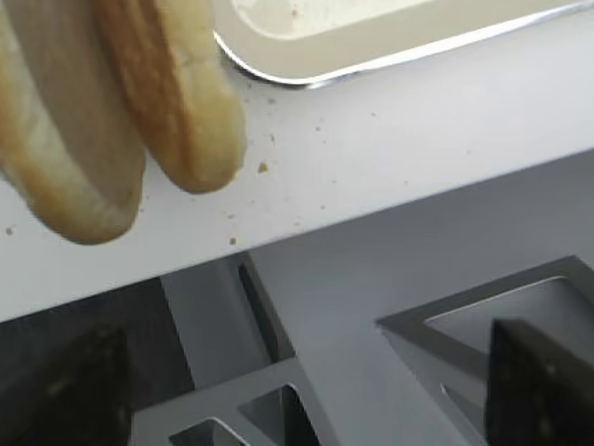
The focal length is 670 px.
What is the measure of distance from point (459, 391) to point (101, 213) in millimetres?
306

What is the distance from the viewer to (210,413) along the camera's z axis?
14.09 inches

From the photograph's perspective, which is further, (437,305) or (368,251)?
(368,251)

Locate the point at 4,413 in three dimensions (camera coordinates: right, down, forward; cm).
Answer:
(-3.7, 2.4, 8.7)

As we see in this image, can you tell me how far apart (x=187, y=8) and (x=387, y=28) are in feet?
0.339

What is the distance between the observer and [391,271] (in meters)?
0.540

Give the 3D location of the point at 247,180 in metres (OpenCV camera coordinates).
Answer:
(-0.018, -0.015, 0.244)

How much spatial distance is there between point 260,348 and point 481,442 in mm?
257

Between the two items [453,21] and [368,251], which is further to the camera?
[368,251]

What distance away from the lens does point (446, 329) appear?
0.456m

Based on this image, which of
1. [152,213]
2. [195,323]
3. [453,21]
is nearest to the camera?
[453,21]

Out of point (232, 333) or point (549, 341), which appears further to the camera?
point (232, 333)

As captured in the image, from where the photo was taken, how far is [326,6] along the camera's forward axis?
0.220m

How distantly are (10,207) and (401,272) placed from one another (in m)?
0.356

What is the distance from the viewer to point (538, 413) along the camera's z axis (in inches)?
3.87

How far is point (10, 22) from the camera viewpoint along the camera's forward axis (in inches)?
5.04

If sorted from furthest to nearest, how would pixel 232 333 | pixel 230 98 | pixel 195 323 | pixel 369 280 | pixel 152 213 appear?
pixel 195 323 → pixel 232 333 → pixel 369 280 → pixel 152 213 → pixel 230 98

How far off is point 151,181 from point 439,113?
0.349 ft

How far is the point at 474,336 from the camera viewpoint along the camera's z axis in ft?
1.432

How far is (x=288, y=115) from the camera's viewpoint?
0.776ft

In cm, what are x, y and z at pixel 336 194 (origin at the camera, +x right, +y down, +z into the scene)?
(1.5, -1.1, 25.2)

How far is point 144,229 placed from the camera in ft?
0.803

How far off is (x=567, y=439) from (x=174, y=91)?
100mm
